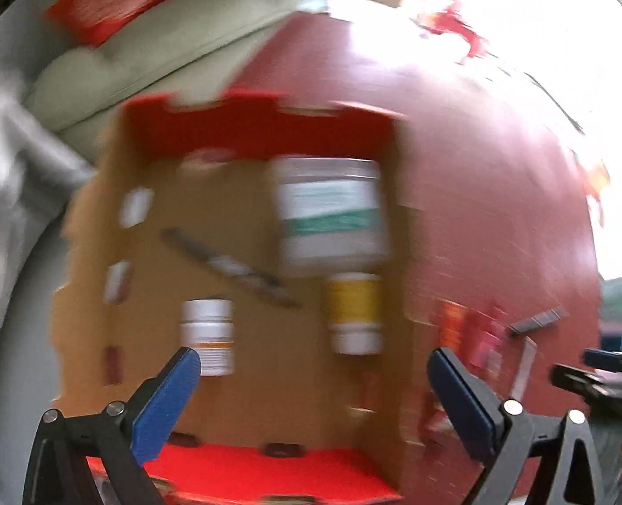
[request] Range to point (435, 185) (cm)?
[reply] approximately 27.1 cm
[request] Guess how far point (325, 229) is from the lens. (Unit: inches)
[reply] approximately 6.7 in
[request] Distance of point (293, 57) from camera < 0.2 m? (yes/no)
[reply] no
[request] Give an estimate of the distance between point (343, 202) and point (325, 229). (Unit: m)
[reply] approximately 0.022 m
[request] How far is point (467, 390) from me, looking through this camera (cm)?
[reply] approximately 7.1 cm
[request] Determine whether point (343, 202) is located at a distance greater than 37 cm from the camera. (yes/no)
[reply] no
